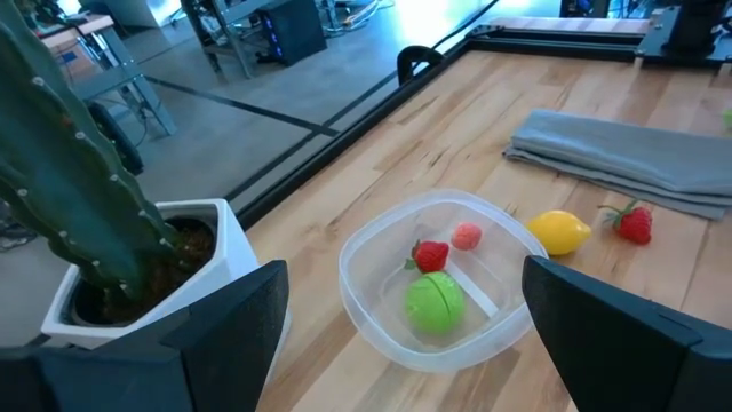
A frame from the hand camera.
Prompt: Would rotating the camera to the right push the yellow toy lemon further from the centre of view?
a. no
b. yes
Response: a

Prompt: Poking the yellow toy lemon so it drifts toward the green toy fruit near (436, 299): left or right side, as the camera sees it?
a. left
b. right
Response: b

Prompt: If the image were flipped so that left becomes right, which side of the green toy fruit near (436, 299) would the red strawberry near (631, 219) be on, left or right?
a. left
b. right
Response: a

Prompt: Which has less clearance from the photo's bottom edge, the yellow toy lemon or the green toy fruit near (436, 299)?
a. the yellow toy lemon
b. the green toy fruit
Response: b

Prompt: Which edge of the photo, right or left, is the red strawberry near (631, 219) farther from?
a. right
b. left
Response: b

